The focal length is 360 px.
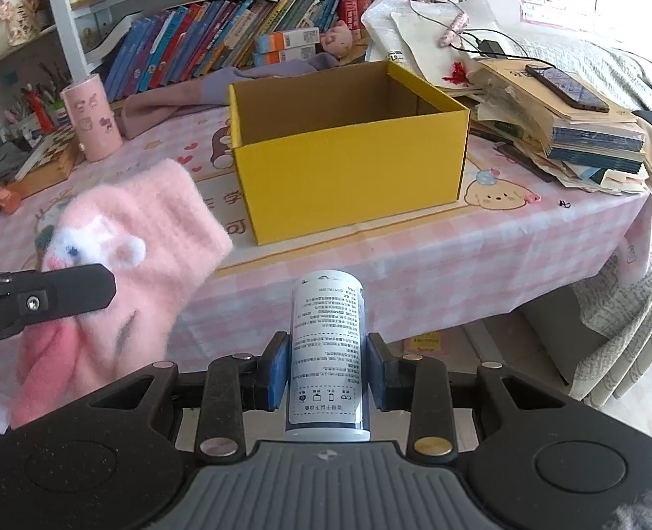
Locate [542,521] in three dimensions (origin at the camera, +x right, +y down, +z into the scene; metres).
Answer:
(0.031, 0.038, 0.036)

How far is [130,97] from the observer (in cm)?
65.2

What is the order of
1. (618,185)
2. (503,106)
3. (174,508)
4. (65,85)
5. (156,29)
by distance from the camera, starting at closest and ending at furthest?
(174,508) → (618,185) → (503,106) → (156,29) → (65,85)

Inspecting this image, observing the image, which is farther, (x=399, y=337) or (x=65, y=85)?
(x=65, y=85)

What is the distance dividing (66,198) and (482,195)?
2.097 feet

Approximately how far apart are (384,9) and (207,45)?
1.346 feet

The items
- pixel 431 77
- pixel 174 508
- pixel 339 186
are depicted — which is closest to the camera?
pixel 174 508

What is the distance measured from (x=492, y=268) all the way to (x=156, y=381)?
40.8 centimetres

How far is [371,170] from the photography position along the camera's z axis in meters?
0.34

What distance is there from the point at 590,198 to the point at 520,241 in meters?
0.14

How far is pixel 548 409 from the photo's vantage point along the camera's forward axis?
0.06m

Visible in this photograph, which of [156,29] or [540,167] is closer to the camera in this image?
[540,167]

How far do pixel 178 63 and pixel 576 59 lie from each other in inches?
48.95

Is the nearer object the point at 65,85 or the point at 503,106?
the point at 503,106

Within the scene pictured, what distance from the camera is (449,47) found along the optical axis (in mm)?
580

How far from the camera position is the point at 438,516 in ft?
0.14

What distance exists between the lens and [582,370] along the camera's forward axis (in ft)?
2.21

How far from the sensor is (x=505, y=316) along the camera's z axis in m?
1.09

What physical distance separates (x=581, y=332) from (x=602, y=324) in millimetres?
139

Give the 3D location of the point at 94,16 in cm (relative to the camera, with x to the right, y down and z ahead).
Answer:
(-63.3, -67.0, 66.8)

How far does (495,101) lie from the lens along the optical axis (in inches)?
20.07

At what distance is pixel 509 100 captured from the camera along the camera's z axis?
0.48 m

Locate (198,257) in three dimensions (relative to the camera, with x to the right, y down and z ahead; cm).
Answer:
(-5.9, -0.3, 16.1)
